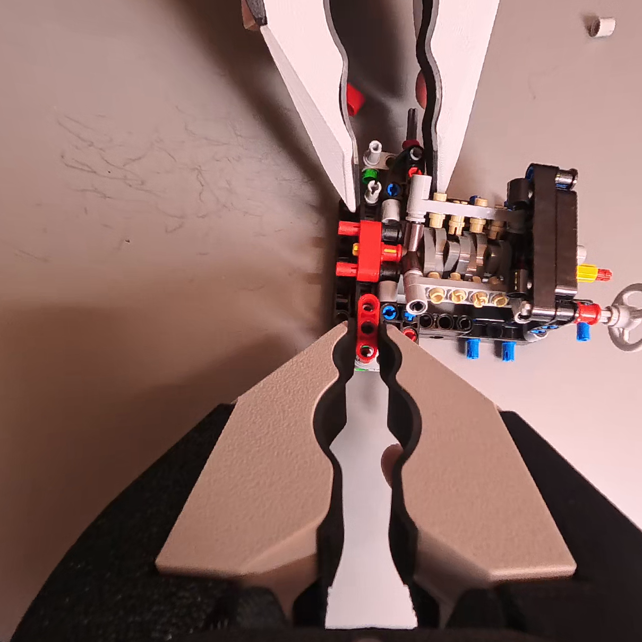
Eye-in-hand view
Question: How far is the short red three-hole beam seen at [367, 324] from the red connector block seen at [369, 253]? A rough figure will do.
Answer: That's roughly 3 centimetres.

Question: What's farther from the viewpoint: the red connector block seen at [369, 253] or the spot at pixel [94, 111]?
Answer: I'd go with the spot at pixel [94, 111].

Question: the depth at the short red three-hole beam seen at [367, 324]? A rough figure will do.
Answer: It's about 14 centimetres away.

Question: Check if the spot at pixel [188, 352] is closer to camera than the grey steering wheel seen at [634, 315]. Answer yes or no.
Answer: no

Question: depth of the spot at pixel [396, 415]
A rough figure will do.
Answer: Somewhere near 10 centimetres.

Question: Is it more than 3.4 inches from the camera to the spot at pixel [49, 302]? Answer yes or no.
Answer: yes

